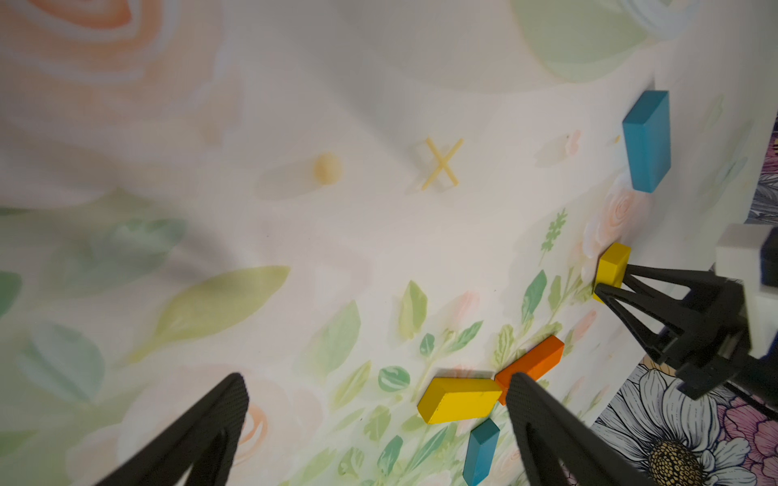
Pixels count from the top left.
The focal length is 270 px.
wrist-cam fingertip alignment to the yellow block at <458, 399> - right by 6.2 cm; down by 12.1 cm
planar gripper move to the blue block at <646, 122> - right by 19.9 cm; up by 6.7 cm
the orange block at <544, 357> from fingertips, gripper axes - right by 16.7 cm; down by 14.1 cm; forward by 13.3 cm
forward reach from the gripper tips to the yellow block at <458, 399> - 7.8 cm
